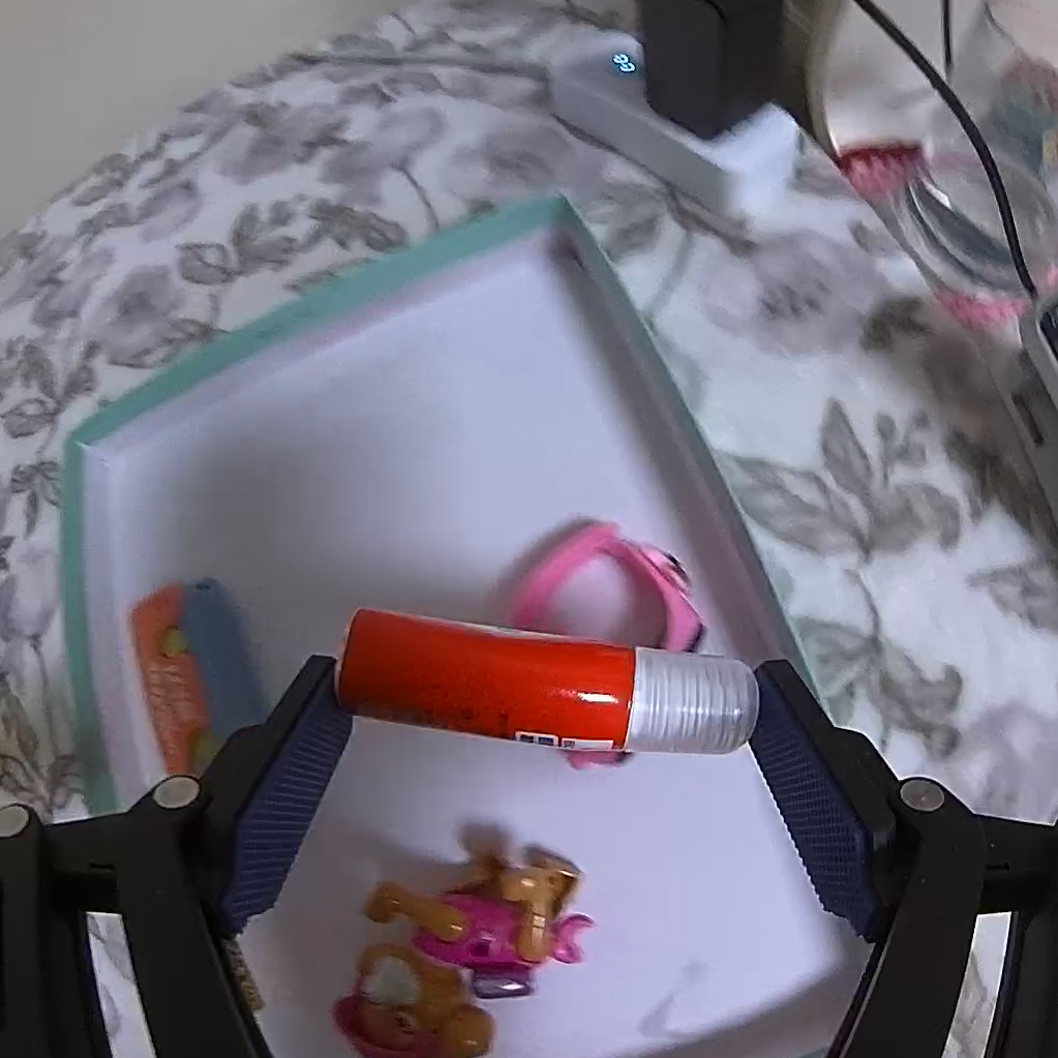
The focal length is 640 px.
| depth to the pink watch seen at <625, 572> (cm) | 19 |
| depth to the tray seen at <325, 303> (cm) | 22 |
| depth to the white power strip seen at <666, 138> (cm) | 22 |
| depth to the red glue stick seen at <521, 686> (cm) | 10 |
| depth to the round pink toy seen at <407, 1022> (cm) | 12 |
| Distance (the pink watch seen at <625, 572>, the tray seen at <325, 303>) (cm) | 14 |
